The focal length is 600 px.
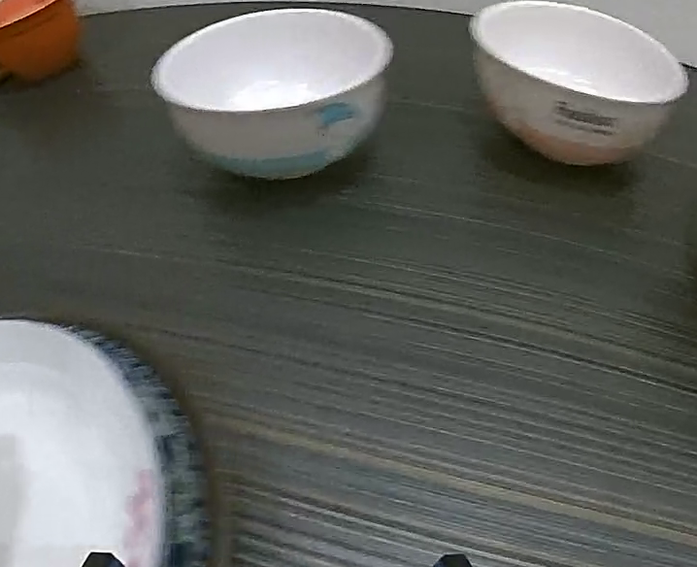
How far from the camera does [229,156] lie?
0.926 feet

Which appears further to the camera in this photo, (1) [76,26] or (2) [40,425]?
(1) [76,26]

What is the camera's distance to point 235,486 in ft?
0.667

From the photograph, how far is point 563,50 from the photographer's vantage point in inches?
13.14

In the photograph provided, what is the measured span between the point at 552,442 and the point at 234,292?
148mm

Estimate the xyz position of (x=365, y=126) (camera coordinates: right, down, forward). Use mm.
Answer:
(9, -78, 291)

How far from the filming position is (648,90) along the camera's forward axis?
30.4cm

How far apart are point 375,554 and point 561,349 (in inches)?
4.53

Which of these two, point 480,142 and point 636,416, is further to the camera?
point 480,142

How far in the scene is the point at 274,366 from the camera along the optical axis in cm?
23.8

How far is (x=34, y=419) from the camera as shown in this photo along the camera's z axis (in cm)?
20.9

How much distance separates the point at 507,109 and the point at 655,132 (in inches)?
3.13

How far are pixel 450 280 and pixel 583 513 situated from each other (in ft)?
0.377

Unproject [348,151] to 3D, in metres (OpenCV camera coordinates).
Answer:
(0.001, -0.067, 0.301)

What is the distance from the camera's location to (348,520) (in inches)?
7.62

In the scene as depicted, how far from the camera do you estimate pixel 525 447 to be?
210 millimetres

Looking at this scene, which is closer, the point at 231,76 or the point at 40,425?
the point at 40,425

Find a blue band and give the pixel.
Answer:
(277, 164)
